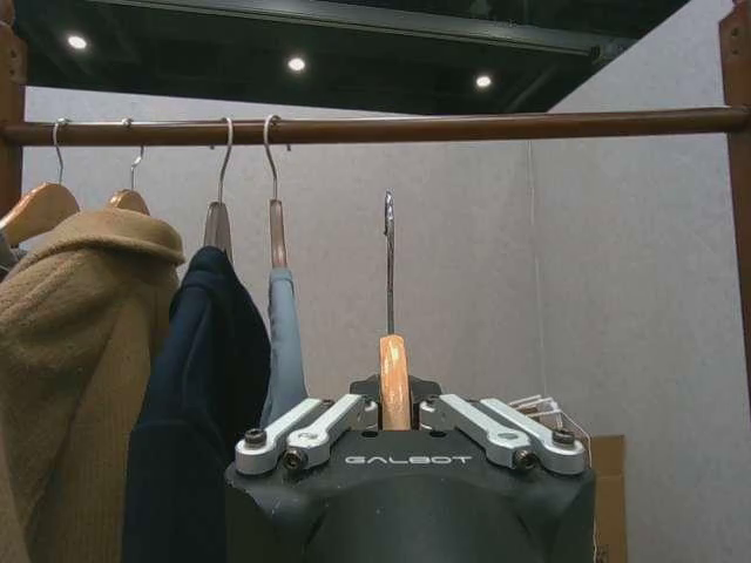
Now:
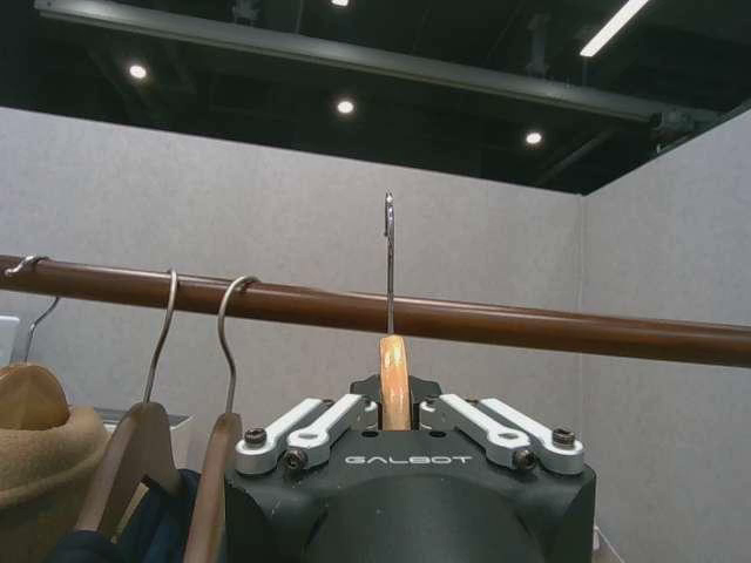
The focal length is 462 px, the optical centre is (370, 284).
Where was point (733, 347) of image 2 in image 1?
[569, 126]
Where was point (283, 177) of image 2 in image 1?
hidden
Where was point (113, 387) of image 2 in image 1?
hidden
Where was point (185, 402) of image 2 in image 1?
hidden
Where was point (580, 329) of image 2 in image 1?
[480, 126]
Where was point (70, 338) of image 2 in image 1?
hidden
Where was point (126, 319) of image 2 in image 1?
hidden
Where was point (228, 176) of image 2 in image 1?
hidden
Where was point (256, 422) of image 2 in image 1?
hidden
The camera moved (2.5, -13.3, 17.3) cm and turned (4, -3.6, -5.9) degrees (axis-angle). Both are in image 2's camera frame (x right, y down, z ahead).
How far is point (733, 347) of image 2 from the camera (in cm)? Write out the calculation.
In image 1: (569, 126)
Lens distortion: small
Corrected for the turn = (569, 126) rotated by (-4, 3.6, 5.9) degrees = (614, 180)
Parallax in y = 180 - 347 = -167 px
Pixels from centre = 180 - 284 = -104 px
Depth = (focal length * move down - pixels from centre * move ahead) / parallax = (462 * (-13.3) - (-104) * 17.3) / (-167) = (-6144.6 - (-1799.2)) / (-167) = -4345.4 / (-167) = 26.0 cm
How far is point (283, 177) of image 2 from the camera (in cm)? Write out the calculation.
In image 1: hidden, so can't triangulate
Depth ≈ 179.2 cm
